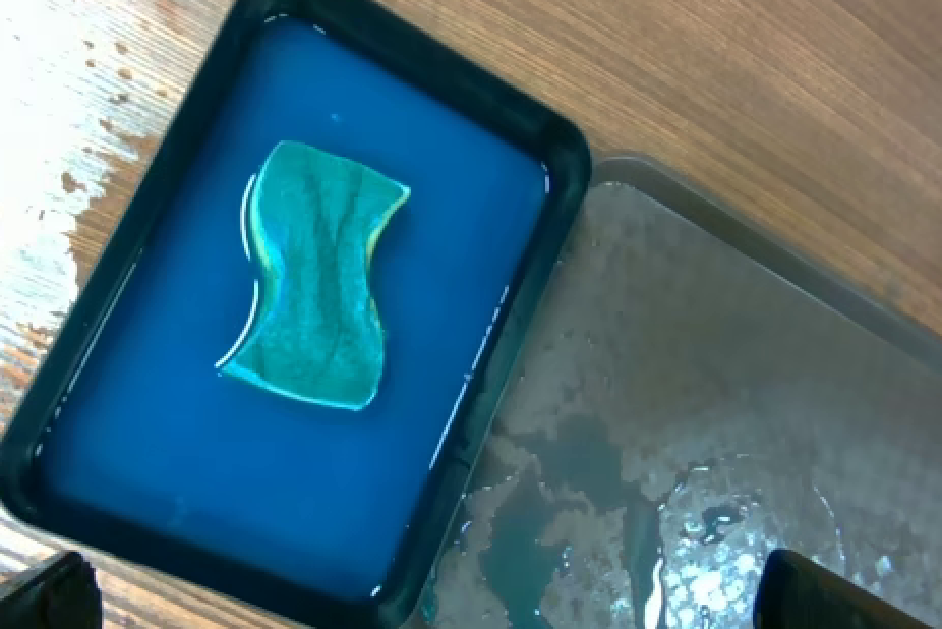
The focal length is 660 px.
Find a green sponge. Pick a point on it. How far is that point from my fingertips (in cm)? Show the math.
Where the fingertips would meet: pixel (421, 587), depth ≈ 9.5 cm
Green sponge: pixel (320, 202), depth ≈ 30.2 cm
Forward = object depth - fingertip depth = 30.2 - 9.5 = 20.7 cm
Right of the fingertips ≈ -4.8 cm
Down from the fingertips ≈ -10.3 cm
Total distance = sqrt(forward^2 + right^2 + down^2) = sqrt(20.7^2 + (-4.8)^2 + (-10.3)^2) = 23.6 cm
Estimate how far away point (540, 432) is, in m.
0.360
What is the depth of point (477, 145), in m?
0.352
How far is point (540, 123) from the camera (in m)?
0.335
